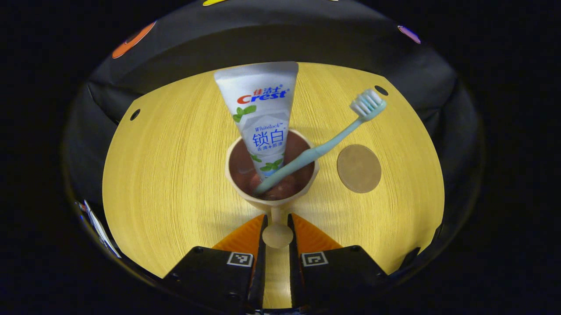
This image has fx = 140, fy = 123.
**Along the viewing direction, how far away is pixel (186,82)? (in cm)**
33.7

**How far is pixel (363,164) located from pixel (329,106)? (in cm)**
17.5

**Say which is nearer to the lens: pixel (226,250) or pixel (313,104).**
pixel (226,250)

**What's the distance from my viewpoint to pixel (368,158)? (in cm)**
25.2

